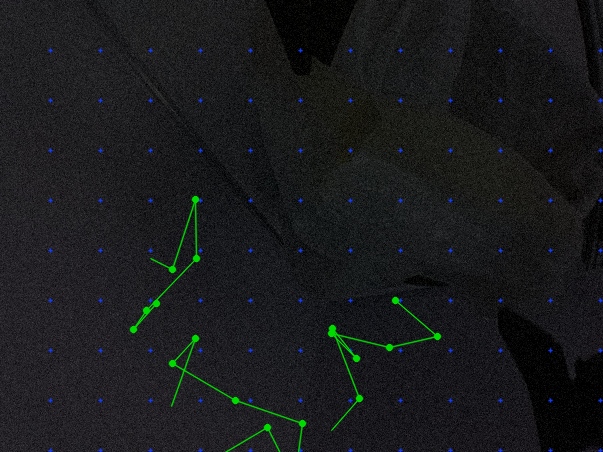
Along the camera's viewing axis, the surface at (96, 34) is 46.0 cm out.
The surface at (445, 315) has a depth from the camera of 74.3 cm.
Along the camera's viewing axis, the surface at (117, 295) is 43.0 cm out.
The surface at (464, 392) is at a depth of 57.7 cm.
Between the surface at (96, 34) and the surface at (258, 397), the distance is 81.6 cm.
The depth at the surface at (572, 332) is 51.5 cm.
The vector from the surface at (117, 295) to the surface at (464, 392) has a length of 69.3 cm.
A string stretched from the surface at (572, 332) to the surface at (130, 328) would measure 85.6 cm.
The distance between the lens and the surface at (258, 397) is 62.5 cm.
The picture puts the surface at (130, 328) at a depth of 43.2 cm.
